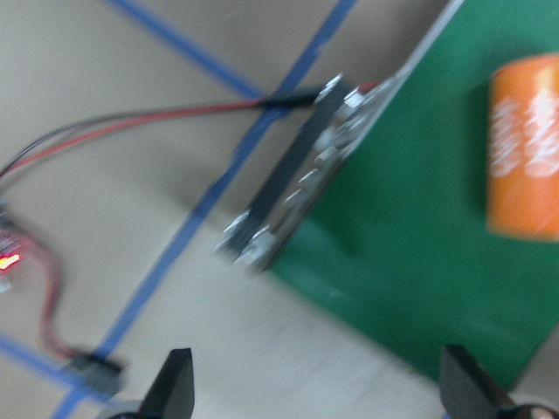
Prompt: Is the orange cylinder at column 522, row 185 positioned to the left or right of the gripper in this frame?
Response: Right.

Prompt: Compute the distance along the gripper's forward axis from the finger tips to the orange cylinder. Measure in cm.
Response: 5.1 centimeters.

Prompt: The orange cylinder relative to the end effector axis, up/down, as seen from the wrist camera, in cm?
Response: Up by 6.5 centimeters.

